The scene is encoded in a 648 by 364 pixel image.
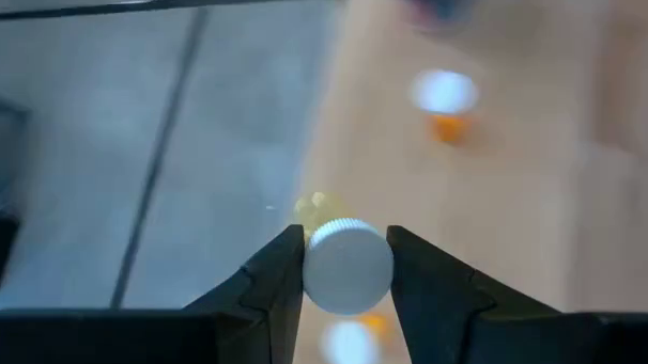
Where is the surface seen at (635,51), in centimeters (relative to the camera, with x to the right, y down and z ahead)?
(30.3, -12.7, 33.7)

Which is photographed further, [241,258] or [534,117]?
[241,258]

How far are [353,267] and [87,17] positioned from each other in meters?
2.802

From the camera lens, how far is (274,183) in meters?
1.439

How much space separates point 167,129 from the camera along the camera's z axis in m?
1.727

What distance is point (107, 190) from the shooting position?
180.6 centimetres

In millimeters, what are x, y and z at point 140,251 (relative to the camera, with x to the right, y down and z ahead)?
(-883, 335, 1650)

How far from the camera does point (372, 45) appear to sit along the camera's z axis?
0.966 feet

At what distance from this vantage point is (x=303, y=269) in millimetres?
93

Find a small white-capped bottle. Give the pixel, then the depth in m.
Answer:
[348, 267], 0.092 m

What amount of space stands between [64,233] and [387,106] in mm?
2193

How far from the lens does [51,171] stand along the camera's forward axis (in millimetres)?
2012

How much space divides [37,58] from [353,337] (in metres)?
3.020

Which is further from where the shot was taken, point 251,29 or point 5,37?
point 5,37

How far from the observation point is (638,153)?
1.071 feet

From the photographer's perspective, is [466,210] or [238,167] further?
[238,167]

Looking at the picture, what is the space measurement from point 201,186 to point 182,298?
50.3cm

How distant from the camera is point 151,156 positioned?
1.733 meters
